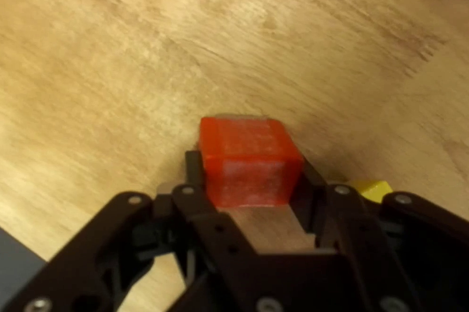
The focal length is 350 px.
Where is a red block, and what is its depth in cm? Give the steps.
Position in the image: (251, 154)
Endpoints: (203, 162), (303, 162)
Size in pixels = 303 - 203 = 100 px
Physical size: about 4.2 cm
Depth = focal length * physical size / size in pixels = 350 * 4.2 / 100 = 14.7 cm
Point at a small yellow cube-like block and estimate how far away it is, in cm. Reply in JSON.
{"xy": [372, 189], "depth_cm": 15.9}
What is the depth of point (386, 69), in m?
0.167
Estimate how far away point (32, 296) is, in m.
0.078
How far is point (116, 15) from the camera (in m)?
0.179
